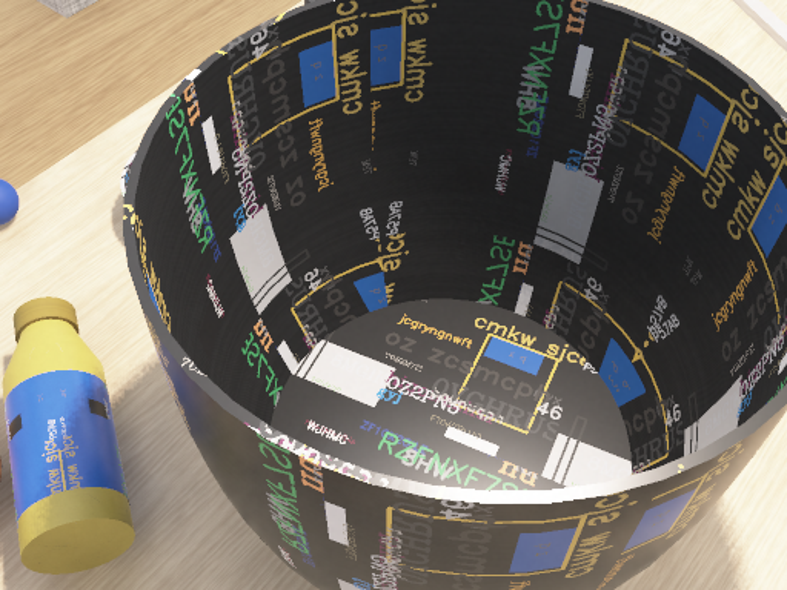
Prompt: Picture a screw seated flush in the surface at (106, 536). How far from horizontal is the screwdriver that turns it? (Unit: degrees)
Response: around 0°

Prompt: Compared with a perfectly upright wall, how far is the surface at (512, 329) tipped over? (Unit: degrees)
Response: around 90°

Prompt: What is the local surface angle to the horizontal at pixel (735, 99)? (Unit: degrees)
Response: around 90°

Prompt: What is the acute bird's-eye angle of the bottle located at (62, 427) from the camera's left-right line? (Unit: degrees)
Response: around 70°

